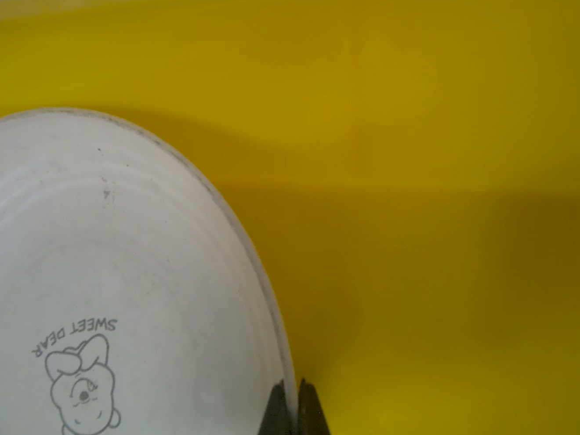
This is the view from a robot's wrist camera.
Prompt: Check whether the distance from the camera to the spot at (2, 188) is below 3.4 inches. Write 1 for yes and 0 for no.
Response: 0

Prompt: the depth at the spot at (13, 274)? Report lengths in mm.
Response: 140

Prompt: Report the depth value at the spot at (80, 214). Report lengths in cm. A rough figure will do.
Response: 13

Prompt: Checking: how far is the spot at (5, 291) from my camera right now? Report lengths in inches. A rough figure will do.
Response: 6

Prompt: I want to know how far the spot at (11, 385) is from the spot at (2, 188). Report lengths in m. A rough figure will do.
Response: 0.08

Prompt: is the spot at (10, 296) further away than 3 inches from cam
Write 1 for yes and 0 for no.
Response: 1

